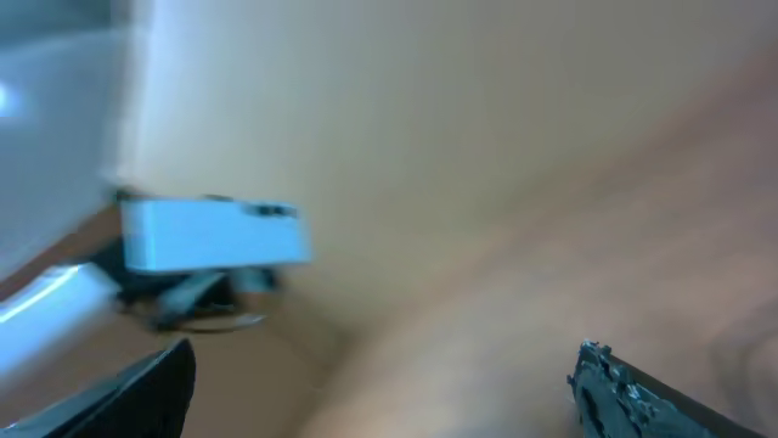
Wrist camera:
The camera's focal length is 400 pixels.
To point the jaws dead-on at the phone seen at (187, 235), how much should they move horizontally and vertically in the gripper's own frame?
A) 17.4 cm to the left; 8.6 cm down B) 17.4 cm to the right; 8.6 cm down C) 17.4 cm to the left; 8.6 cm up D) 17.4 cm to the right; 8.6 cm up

A

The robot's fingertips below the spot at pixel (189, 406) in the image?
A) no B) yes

A

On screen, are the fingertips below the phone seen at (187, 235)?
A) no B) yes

B

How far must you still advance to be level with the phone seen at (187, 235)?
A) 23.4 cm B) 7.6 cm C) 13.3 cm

A

